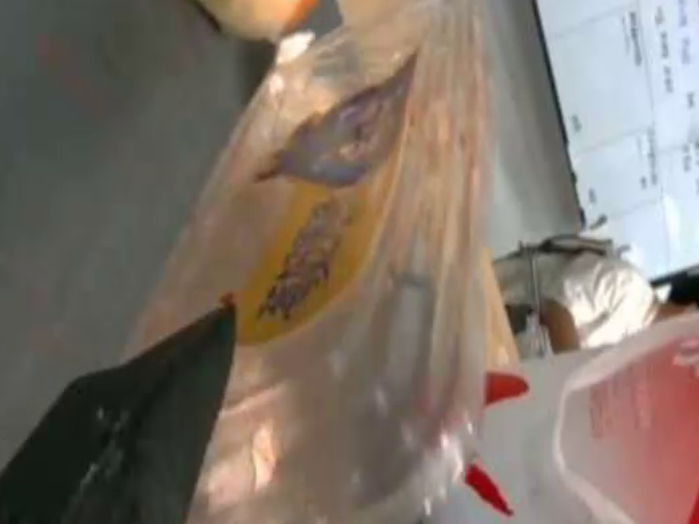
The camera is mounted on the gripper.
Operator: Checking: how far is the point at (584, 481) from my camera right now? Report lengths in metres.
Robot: 0.299
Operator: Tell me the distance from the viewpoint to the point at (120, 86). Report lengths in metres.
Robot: 0.241
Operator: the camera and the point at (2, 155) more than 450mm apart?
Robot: No.
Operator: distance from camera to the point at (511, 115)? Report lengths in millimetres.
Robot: 3214
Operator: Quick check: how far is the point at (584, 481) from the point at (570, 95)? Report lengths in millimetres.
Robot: 2943
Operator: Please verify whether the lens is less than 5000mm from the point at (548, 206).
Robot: Yes.
